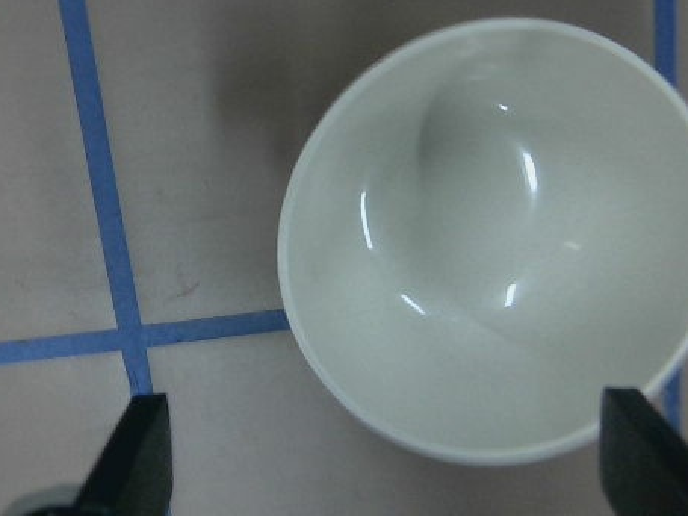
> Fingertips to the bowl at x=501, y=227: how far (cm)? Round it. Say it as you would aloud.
Sixteen centimetres
